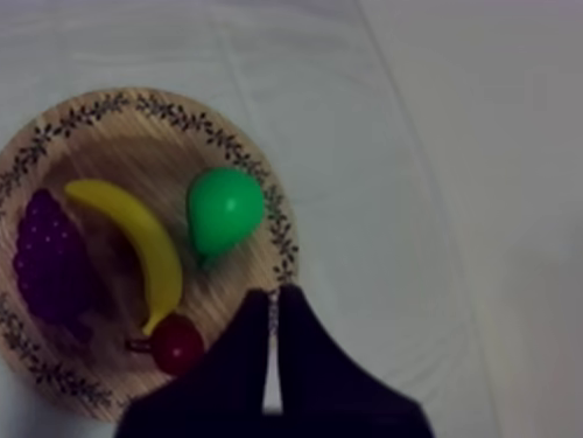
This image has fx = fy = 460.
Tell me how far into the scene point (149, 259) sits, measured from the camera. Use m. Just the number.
0.359
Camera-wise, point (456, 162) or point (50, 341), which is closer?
point (50, 341)
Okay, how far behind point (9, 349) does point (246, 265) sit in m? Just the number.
0.104
